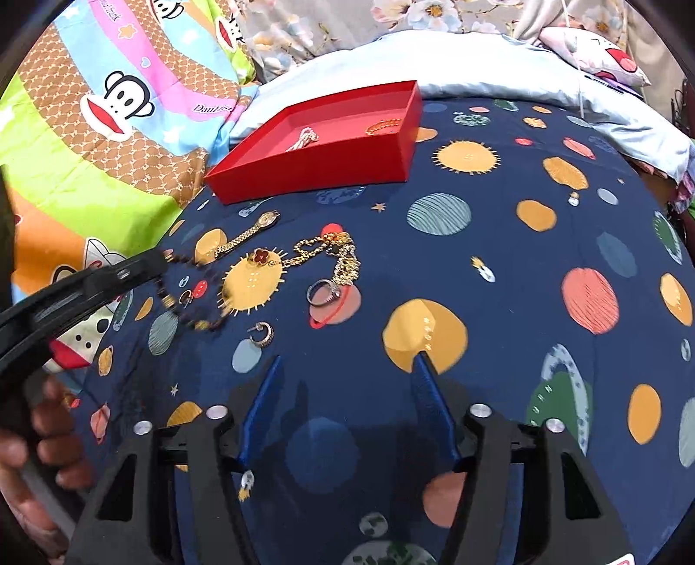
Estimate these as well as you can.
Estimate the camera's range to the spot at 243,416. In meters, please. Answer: 0.073 m
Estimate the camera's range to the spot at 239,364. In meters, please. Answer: 0.170 m
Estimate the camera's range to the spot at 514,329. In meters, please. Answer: 0.129 m
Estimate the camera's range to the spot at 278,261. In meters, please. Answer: 0.215 m
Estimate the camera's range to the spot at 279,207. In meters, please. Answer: 0.263 m
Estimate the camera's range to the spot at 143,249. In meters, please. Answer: 0.324 m
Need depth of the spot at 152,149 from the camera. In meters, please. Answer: 0.375 m
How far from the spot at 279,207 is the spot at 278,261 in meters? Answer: 0.081 m
